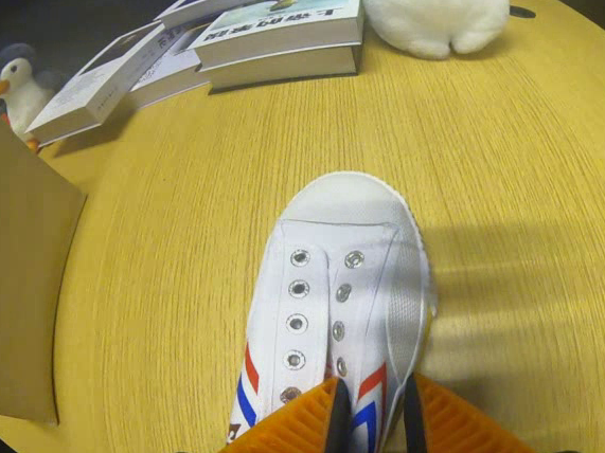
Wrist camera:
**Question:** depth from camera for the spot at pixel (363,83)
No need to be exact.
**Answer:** roughly 30 cm

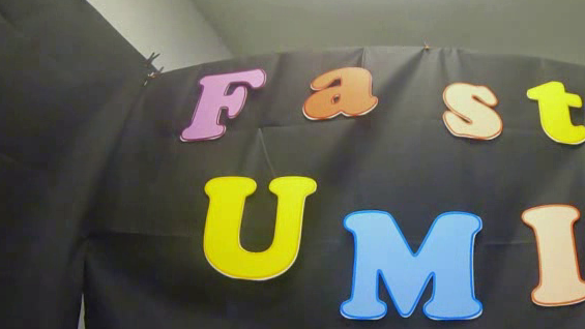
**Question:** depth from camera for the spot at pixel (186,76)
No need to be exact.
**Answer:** roughly 144 cm

